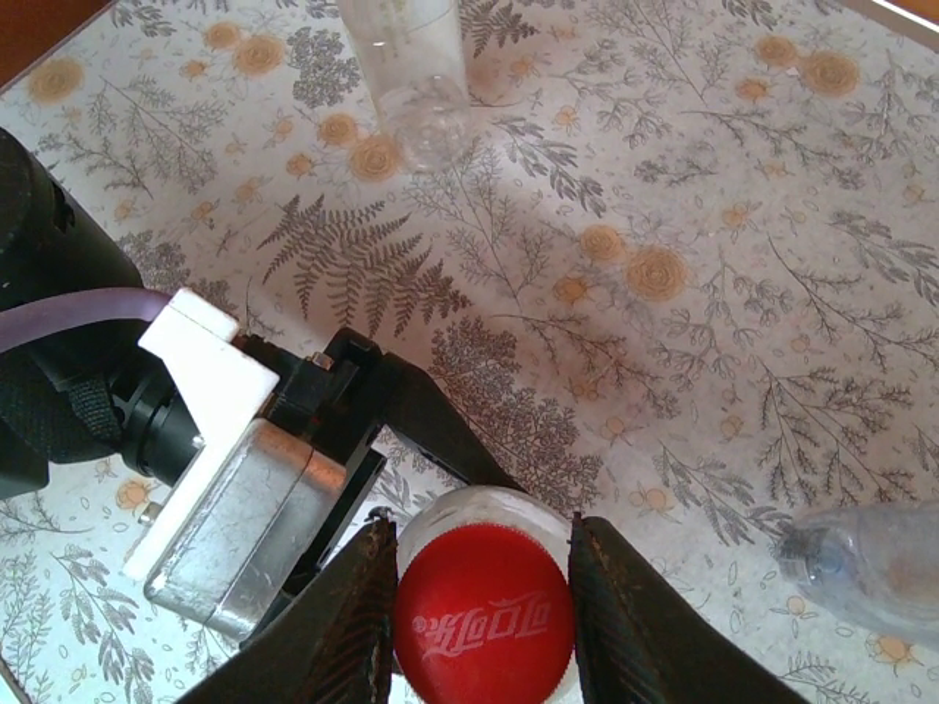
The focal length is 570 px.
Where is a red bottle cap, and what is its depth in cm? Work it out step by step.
Pixel: (484, 616)
Opposite edges: (395, 613), (572, 613)
Apparent size = 572 - 395 = 177 px
True size ≈ 2.7 cm
Depth = focal length · true size / apparent size = 570 · 2.7 / 177 = 8.7 cm
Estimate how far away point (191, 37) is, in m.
0.470
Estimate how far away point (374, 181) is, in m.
0.410
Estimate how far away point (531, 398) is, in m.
0.352
